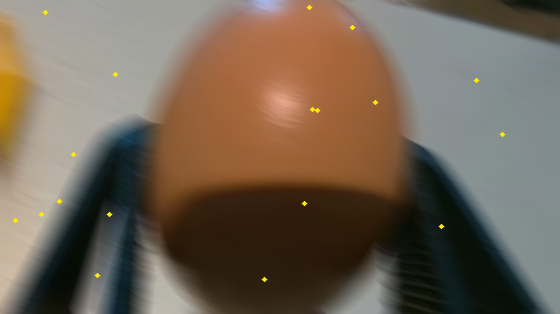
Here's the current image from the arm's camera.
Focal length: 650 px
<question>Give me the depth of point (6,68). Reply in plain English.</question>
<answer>Point (6,68) sits 45.3cm from the camera.</answer>
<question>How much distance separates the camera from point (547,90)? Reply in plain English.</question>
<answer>From the lens, point (547,90) is about 63.3cm away.</answer>
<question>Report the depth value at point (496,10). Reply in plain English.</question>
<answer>Measured from the camera, point (496,10) is 194.8cm away.</answer>
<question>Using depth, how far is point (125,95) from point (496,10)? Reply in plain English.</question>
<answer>A straight line from point (125,95) to point (496,10) would be 166.5cm long.</answer>
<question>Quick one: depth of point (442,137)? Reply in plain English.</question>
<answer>Point (442,137) sits 56.8cm from the camera.</answer>
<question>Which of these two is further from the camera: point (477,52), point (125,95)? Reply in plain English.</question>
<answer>Between point (477,52) and point (125,95), the object deeper in the scene is point (477,52).</answer>
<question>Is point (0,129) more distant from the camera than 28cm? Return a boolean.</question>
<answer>True</answer>
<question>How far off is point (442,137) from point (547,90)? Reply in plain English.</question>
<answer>The straight-line distance between point (547,90) and point (442,137) is 13.5cm.</answer>
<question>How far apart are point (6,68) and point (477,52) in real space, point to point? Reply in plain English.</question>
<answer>In the real scene, point (6,68) and point (477,52) are separated by 41.9cm, point to point.</answer>
